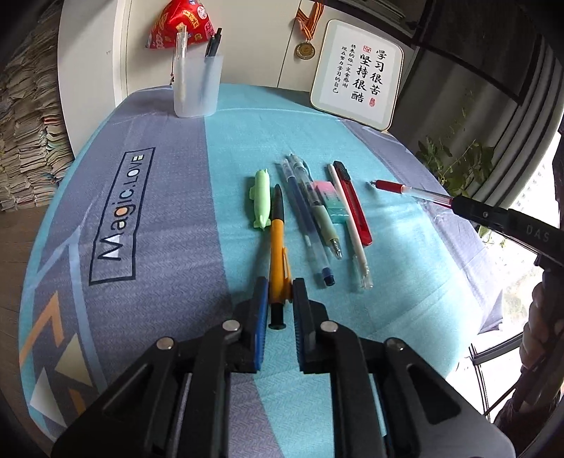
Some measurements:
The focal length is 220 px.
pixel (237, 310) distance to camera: 3.6 inches.
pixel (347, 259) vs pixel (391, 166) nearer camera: Pixel (347, 259).
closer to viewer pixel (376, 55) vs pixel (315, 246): Pixel (315, 246).
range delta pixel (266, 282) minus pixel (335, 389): 2.5 inches.
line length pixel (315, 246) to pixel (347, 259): 1.1 inches.
